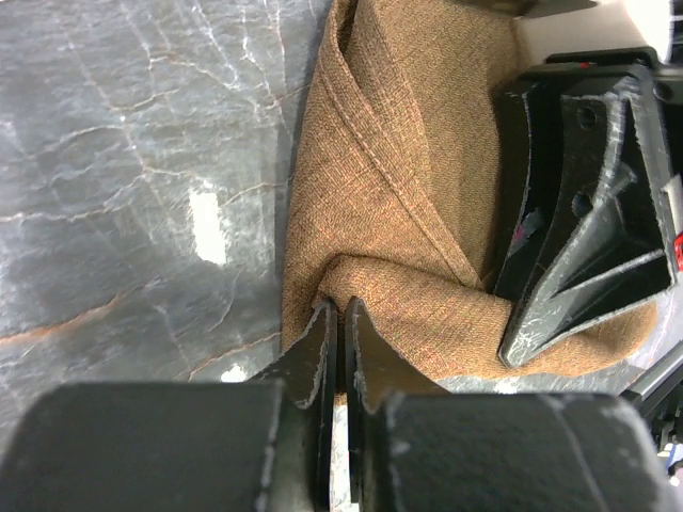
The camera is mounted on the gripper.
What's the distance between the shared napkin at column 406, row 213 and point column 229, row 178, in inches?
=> Roughly 2.5 inches.
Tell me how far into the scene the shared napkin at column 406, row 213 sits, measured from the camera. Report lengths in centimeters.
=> The camera is 15.3 centimeters from the shared napkin at column 406, row 213.
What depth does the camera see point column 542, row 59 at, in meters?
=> Depth: 0.185 meters.
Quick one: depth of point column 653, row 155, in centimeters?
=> Around 14.8 centimeters.
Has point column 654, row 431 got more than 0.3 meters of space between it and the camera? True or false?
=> true
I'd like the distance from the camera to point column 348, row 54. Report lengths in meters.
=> I'd say 0.143 meters.
